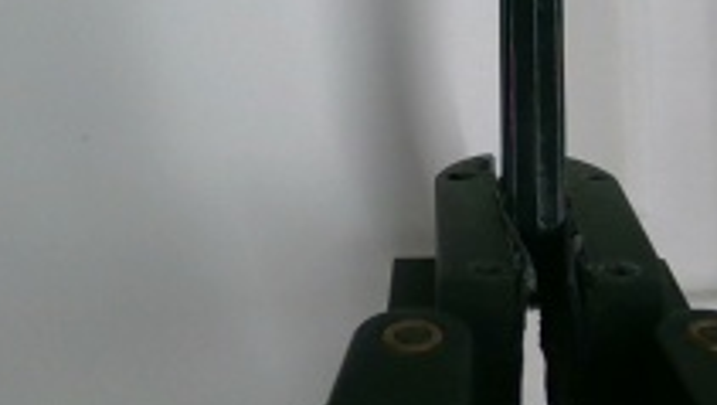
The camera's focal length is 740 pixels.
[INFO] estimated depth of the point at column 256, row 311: 17.2 cm
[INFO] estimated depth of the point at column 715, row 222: 19.1 cm
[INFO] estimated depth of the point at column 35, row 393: 16.5 cm
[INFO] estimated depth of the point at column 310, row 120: 17.2 cm
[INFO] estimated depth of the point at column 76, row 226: 16.5 cm
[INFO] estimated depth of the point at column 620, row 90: 18.9 cm
